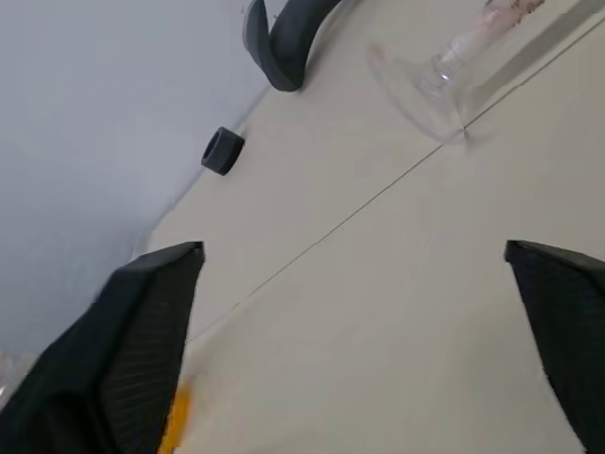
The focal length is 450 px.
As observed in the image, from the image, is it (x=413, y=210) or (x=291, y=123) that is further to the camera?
(x=291, y=123)

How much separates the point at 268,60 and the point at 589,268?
0.451 meters

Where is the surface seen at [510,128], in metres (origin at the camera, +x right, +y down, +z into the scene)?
(0.100, -0.047, 0.208)

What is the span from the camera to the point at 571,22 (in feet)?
0.670

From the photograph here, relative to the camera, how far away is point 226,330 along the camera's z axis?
38.5 cm

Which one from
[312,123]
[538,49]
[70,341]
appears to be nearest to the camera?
[70,341]

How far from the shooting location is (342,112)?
15.26 inches

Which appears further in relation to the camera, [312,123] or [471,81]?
[312,123]

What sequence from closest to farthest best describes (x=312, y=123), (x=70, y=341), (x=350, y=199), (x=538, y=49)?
1. (x=70, y=341)
2. (x=538, y=49)
3. (x=350, y=199)
4. (x=312, y=123)

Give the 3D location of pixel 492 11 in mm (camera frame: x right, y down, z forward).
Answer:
(101, -114, 227)

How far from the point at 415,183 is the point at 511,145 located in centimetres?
6.1

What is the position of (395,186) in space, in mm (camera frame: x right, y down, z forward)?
(57, -24, 267)

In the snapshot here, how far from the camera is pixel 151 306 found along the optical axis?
0.071 metres

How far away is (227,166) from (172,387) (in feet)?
1.871

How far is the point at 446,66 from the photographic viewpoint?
0.266m

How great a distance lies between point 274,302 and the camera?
332mm

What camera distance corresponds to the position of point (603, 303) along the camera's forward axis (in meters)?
0.068

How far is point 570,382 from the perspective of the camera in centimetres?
7.8

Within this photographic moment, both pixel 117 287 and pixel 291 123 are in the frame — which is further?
pixel 291 123

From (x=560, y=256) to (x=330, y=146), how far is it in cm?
30.6

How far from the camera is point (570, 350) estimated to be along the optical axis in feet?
0.255

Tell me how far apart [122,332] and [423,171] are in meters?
0.216
